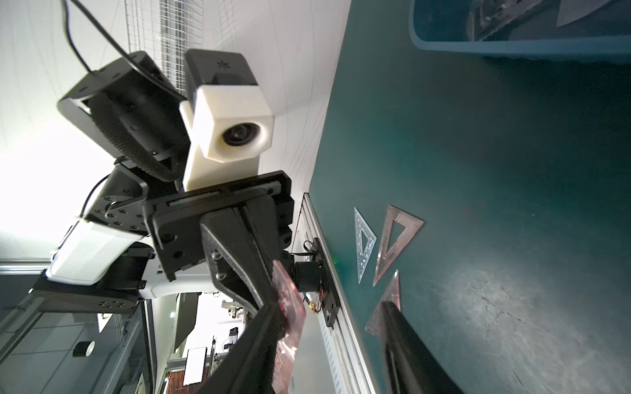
<question>I want to know how far the surface at <331, 15> is from the surface at <462, 18>. [cm] Round it.</question>
<answer>The distance separating the surface at <331, 15> and the surface at <462, 18> is roughly 41 cm.</answer>
<question>Which is the far one, the surface at <331, 15> or the surface at <202, 208>?</question>
<answer>Between the surface at <202, 208> and the surface at <331, 15>, the one that lies farther from the camera is the surface at <331, 15>.</answer>
<question>Is distance camera to the surface at <473, 152> smaller than 50 cm?</question>
<answer>Yes</answer>
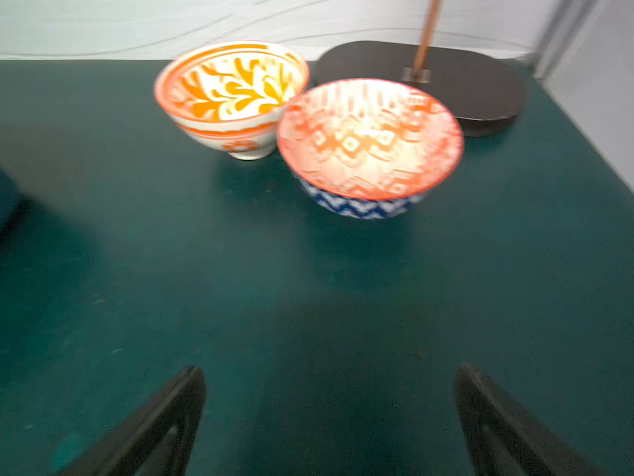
<question>I want to know how far the surface at <486, 261> is from the surface at <392, 211>. [cm] Round it.</question>
<answer>The distance separating the surface at <486, 261> and the surface at <392, 211> is roughly 8 cm.</answer>
<question>Which is the far one, the surface at <57, 256> or the surface at <619, 338>?</question>
<answer>Between the surface at <619, 338> and the surface at <57, 256>, the one that lies farther from the camera is the surface at <57, 256>.</answer>
<question>Is distance camera to the surface at <392, 211> smaller than 7 cm?</question>
<answer>No</answer>
